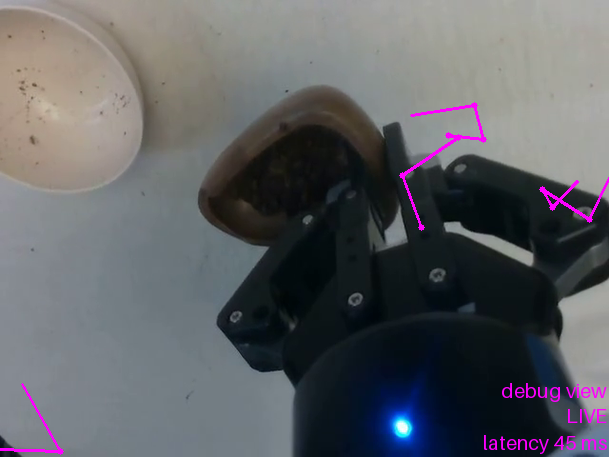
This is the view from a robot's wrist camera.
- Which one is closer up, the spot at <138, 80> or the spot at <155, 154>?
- The spot at <138, 80>
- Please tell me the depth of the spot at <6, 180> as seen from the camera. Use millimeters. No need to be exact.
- About 444 mm
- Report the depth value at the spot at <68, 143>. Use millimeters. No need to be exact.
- About 402 mm
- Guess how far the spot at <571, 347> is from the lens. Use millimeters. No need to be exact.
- About 549 mm
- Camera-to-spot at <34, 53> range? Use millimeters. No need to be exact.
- About 378 mm
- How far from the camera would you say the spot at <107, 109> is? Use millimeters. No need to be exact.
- About 399 mm
